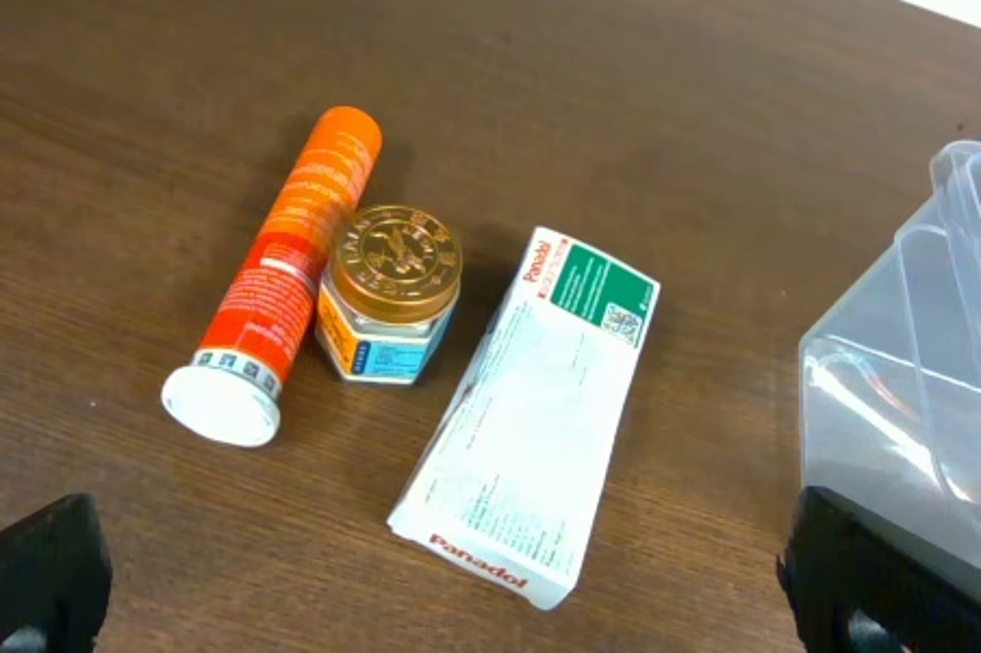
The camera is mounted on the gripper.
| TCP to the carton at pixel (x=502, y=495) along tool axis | 8 centimeters |
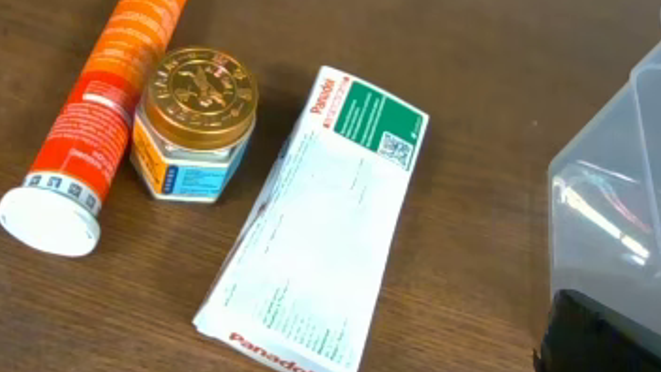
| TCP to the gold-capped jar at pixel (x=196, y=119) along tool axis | 11 centimeters |
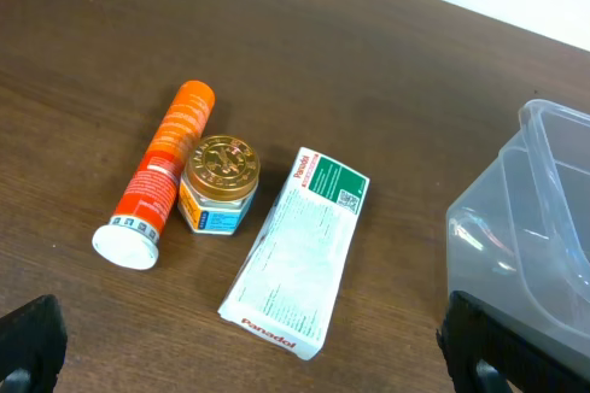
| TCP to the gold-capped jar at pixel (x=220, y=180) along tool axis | 11 centimeters |
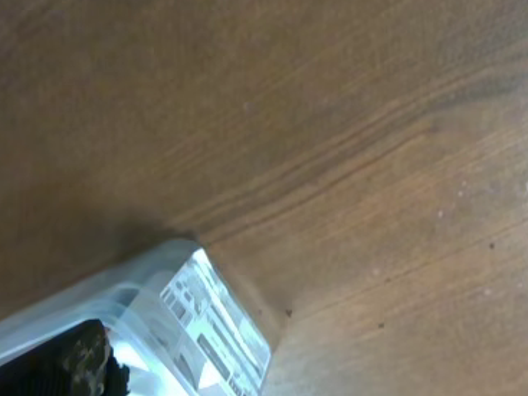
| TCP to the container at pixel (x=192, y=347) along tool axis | 12 centimeters |
